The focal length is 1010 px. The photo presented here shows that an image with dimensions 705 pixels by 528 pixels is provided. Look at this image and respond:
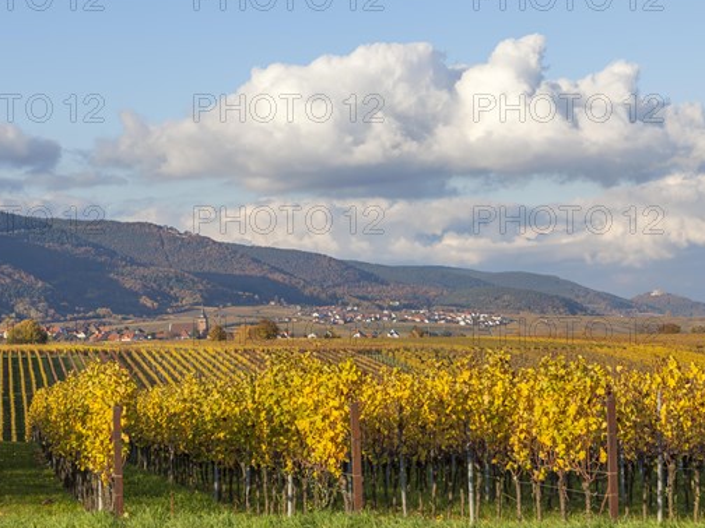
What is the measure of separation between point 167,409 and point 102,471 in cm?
1716

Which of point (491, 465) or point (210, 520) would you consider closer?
point (210, 520)

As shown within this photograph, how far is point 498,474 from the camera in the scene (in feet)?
154

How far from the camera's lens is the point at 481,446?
41.2m

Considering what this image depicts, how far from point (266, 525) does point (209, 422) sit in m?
26.2

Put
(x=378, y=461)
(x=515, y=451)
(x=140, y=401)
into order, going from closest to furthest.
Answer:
1. (x=515, y=451)
2. (x=378, y=461)
3. (x=140, y=401)

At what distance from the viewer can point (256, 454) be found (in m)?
39.7

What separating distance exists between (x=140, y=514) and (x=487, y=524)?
263 inches

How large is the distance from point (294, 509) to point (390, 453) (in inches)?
350

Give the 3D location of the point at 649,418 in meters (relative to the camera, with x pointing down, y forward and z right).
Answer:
(5.75, 37.97, 11.06)

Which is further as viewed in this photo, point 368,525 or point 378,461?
point 378,461

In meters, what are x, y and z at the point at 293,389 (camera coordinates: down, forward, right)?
(4.55, 36.80, -2.16)

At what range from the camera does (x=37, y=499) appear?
4678cm

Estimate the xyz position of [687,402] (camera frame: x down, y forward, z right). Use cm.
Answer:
(453, 3321, 1089)

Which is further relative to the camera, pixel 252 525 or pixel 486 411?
pixel 486 411

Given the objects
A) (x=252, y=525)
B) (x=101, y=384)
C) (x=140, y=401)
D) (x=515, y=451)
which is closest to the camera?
(x=252, y=525)

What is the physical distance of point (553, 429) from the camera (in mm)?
31156

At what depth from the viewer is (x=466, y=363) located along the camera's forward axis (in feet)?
123

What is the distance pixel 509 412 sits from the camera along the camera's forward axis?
3635 cm

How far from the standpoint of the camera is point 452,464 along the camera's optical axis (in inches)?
1868

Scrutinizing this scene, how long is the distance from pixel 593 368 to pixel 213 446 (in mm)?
18510

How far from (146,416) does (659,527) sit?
44.4 m

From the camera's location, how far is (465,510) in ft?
137
